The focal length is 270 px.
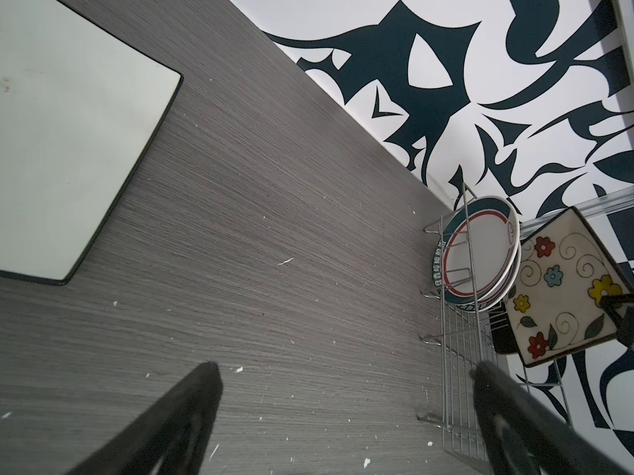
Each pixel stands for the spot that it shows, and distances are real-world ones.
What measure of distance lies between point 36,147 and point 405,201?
0.529 m

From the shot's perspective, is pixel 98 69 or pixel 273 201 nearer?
pixel 98 69

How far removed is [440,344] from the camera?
0.477 m

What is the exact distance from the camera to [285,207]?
1.170 ft

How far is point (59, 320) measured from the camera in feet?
0.675

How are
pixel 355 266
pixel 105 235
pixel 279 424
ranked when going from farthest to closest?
pixel 355 266
pixel 279 424
pixel 105 235

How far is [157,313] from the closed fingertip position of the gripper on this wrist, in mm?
203

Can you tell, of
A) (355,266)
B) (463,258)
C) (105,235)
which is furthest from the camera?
(463,258)

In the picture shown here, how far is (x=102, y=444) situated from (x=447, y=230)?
0.561 metres

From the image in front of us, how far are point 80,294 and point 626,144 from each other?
925 mm

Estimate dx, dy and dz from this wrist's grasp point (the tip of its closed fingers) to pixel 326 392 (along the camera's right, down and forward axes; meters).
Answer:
(0.004, 0.120, 0.219)

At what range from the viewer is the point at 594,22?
1.182ft

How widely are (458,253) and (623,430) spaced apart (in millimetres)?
491

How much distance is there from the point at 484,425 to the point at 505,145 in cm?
66.7

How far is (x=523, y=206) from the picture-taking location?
2.333 ft

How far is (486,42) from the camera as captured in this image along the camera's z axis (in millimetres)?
414

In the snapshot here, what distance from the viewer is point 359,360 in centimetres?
35.7

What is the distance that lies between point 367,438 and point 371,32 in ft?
1.872

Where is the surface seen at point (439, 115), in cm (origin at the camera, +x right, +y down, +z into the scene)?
(26.2, -24.4, 53.5)

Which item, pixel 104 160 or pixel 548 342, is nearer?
pixel 104 160

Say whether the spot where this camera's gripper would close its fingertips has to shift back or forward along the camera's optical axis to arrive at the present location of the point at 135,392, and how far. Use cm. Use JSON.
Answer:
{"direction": "forward", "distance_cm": 12.2}

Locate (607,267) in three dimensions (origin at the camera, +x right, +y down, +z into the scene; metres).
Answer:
(0.447, 0.044, 0.367)

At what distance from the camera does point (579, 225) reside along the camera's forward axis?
1.361 ft

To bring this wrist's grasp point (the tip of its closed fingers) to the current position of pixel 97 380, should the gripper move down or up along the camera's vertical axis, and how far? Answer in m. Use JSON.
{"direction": "down", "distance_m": 0.047}

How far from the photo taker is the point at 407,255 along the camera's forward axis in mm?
504

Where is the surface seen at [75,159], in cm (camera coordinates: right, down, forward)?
(-18.4, -5.7, 22.3)

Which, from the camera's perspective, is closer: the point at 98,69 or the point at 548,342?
the point at 98,69
